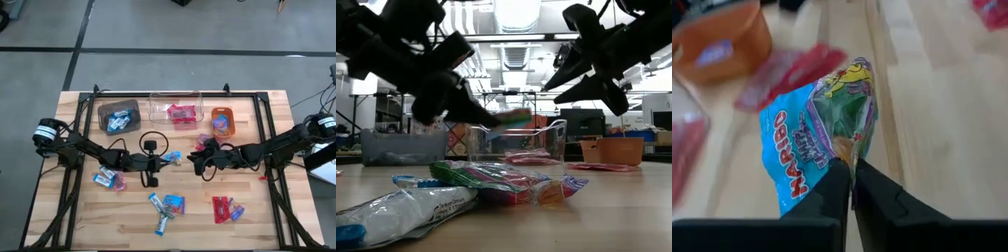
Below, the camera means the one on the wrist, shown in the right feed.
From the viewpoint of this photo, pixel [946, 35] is 268 mm away.
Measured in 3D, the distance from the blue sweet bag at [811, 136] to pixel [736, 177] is 142 mm.
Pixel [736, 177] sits 223 mm from the camera.
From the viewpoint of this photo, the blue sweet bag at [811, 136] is 117 mm away.
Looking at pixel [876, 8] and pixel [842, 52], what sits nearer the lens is pixel [842, 52].
